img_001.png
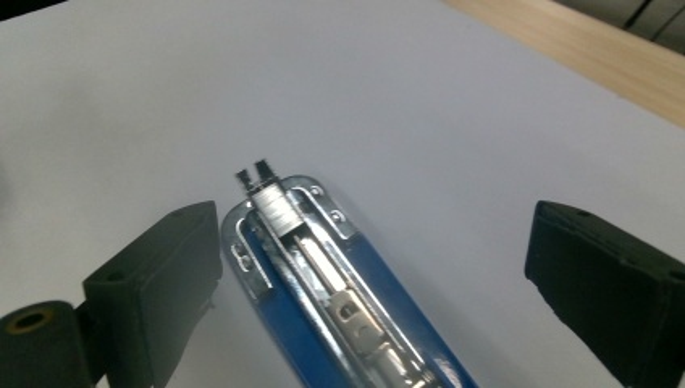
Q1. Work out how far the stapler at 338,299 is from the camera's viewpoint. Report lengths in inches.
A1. 4.8 inches.

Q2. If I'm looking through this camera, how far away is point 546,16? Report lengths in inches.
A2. Point 546,16 sits about 11.6 inches away.

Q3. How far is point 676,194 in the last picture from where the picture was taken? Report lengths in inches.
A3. I'd estimate 6.7 inches.

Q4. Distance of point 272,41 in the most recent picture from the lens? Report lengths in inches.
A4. Maybe 10.6 inches.

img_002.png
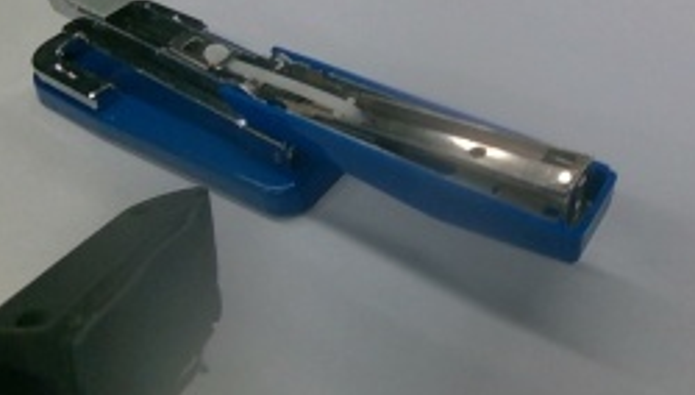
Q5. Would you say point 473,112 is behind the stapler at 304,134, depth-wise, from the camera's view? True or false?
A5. True

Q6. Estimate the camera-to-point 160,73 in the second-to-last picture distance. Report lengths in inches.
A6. Depth: 10.2 inches.

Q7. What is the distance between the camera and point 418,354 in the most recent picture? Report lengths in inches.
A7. Approximately 6.0 inches.

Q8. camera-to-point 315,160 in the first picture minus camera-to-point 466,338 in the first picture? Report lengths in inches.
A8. by 2.3 inches

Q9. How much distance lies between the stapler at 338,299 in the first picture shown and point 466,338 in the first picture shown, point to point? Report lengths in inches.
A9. Roughly 2.3 inches.

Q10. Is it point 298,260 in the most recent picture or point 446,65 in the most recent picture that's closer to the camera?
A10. The nearer one is point 298,260 in the most recent picture.

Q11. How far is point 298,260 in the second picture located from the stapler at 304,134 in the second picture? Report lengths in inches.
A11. Around 1.4 inches.

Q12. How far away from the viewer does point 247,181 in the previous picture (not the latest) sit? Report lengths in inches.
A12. Roughly 5.9 inches from the viewpoint.

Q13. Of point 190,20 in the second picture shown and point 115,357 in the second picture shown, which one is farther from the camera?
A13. It would be point 190,20 in the second picture shown.

